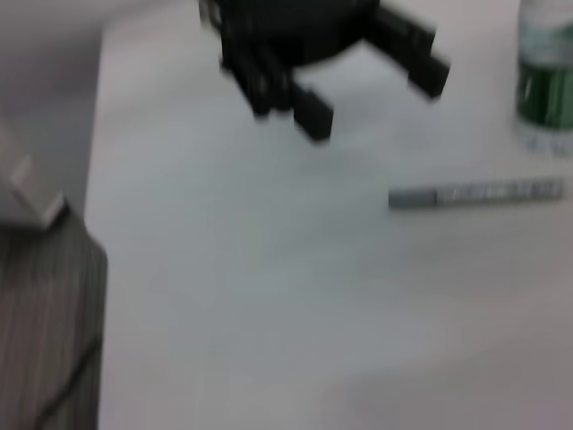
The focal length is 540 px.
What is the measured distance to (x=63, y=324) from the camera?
1438 mm

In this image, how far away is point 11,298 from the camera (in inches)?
60.90

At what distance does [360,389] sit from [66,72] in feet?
2.116

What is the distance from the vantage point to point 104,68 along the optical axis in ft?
2.085

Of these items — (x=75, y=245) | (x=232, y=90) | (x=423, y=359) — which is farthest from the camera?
(x=75, y=245)

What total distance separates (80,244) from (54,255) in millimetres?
80

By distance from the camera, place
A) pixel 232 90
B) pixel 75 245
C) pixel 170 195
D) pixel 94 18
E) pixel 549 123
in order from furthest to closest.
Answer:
pixel 75 245, pixel 94 18, pixel 232 90, pixel 170 195, pixel 549 123

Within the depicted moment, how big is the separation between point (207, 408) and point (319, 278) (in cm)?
10.7

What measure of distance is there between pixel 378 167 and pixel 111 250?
218 millimetres

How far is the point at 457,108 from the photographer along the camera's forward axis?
44.4 centimetres

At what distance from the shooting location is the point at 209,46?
24.19 inches

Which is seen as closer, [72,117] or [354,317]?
[354,317]

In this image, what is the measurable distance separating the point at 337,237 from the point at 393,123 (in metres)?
0.127

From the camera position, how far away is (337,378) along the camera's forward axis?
0.312 m

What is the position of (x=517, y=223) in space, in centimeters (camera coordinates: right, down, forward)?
(14.6, 0.5, 35.4)

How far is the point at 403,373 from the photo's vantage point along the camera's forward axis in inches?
12.00

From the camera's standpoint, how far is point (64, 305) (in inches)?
58.26

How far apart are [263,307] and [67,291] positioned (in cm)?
131.2

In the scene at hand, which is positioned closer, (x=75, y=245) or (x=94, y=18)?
(x=94, y=18)

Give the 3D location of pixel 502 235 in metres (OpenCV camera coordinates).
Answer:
(0.135, 0.012, 0.351)

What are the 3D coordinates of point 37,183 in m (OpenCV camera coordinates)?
(-0.770, -0.099, 1.649)

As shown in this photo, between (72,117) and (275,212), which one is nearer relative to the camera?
(275,212)

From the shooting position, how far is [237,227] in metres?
0.411
